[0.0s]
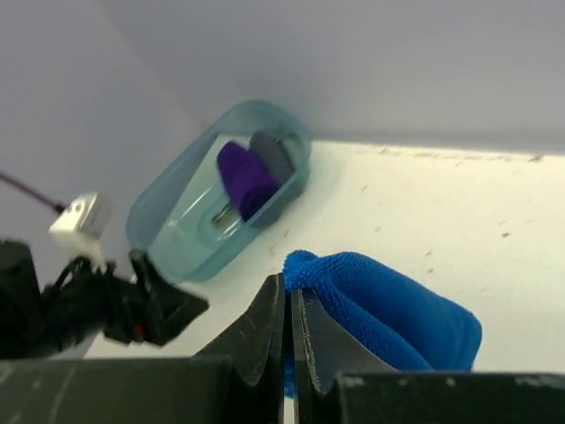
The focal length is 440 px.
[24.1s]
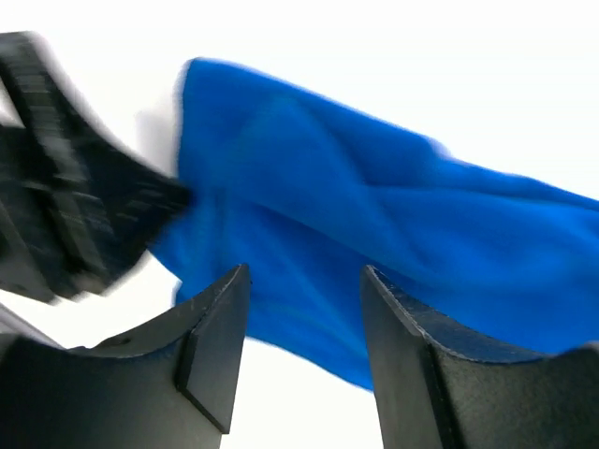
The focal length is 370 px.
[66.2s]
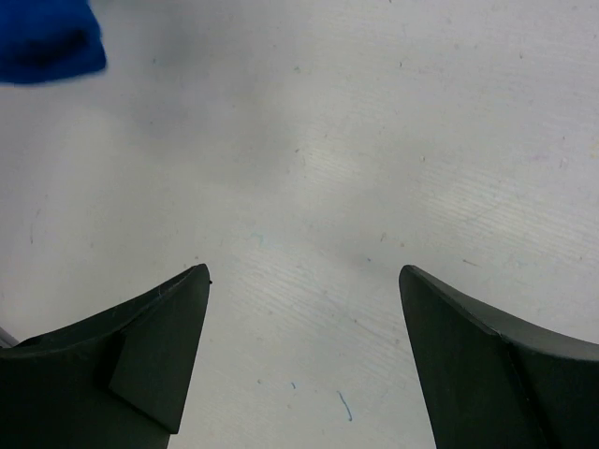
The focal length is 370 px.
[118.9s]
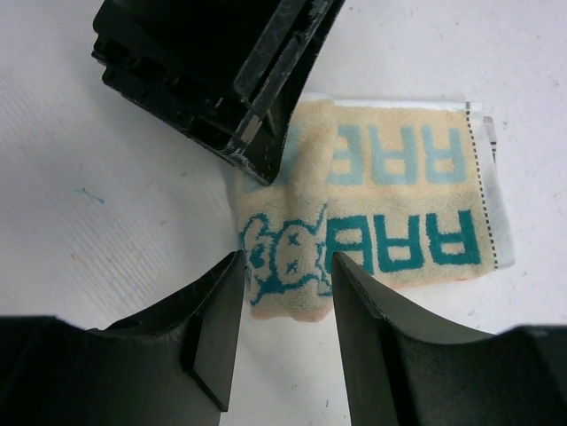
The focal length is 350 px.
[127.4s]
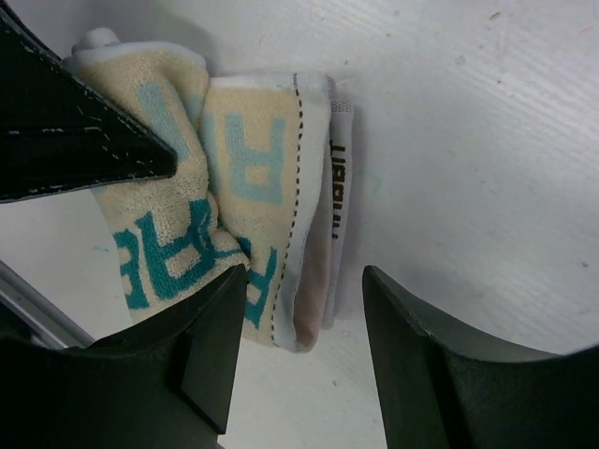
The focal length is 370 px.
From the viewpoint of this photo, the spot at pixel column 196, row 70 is 17.2 cm away.
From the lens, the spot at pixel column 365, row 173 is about 17.5 cm away.
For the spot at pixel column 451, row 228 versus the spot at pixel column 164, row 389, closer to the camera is the spot at pixel column 164, row 389.
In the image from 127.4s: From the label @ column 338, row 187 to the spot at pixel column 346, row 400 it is 12.9 cm.
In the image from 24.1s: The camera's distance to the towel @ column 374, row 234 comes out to 19.2 cm.
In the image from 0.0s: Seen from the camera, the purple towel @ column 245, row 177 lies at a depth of 74.3 cm.
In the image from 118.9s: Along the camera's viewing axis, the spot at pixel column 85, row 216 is 19.8 cm out.
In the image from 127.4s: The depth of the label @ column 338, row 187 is 17.1 cm.
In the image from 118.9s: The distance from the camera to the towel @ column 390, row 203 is 23.6 cm.
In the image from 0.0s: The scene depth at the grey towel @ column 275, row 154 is 79.2 cm.
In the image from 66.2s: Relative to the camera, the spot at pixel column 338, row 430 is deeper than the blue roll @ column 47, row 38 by 6.3 cm.
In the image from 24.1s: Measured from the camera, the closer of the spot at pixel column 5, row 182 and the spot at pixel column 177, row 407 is the spot at pixel column 177, row 407.
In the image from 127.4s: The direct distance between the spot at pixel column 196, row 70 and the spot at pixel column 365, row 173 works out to 9.3 cm.
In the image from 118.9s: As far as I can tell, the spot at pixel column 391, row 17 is 24.4 cm from the camera.
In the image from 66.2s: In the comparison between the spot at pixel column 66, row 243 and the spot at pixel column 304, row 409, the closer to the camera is the spot at pixel column 304, row 409.
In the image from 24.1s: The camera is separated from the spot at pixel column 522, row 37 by 16.6 cm.
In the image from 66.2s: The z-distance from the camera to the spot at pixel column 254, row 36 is 32.5 cm.
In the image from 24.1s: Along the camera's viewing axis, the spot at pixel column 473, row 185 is 17.8 cm out.
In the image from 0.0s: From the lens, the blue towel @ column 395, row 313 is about 14.1 cm away.
